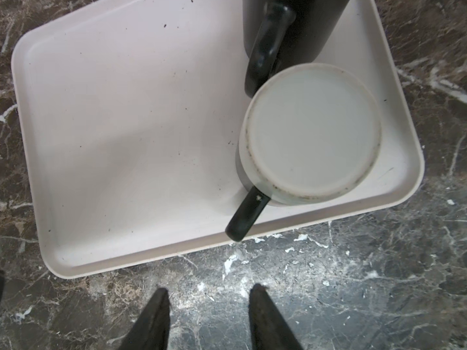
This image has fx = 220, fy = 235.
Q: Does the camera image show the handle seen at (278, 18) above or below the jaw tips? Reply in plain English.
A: In the camera image, the handle seen at (278, 18) is above the jaw tips.
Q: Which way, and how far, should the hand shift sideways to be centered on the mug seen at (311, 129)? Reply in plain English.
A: In the left-right direction, the mug seen at (311, 129) is displaced from the claw by 2.1 in to the right.
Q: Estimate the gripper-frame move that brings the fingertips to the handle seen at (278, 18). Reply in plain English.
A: The hand-frame displacement from the fingertips to the handle seen at (278, 18) is 1.8 in to the right, 4.2 in up and 3.9 in forward.
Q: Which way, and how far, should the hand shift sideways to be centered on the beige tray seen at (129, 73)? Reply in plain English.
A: In the left-right direction, the beige tray seen at (129, 73) is displaced from the claw by 3.4 in to the left.
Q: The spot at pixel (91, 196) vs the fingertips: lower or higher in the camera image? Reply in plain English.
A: In the camera image, the spot at pixel (91, 196) appears higher than the fingertips.
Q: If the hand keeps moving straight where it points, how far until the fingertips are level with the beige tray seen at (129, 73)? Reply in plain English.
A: In the pointing direction, the distance still to close between the jaws and the beige tray seen at (129, 73) is 8.0 in.
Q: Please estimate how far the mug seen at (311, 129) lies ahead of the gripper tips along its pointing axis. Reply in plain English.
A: To be level with the mug seen at (311, 129), the gripper must still advance 1.8 in.
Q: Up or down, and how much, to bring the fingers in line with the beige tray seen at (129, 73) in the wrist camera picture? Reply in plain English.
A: From the hand camera's perspective, the beige tray seen at (129, 73) is offset from the gripper centerline by 2.8 in up.
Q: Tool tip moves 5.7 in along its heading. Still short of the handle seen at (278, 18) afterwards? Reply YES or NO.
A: NO
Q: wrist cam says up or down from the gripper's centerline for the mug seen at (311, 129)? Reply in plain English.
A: To line up on the mug seen at (311, 129), the camera view shows the gripper should go up.
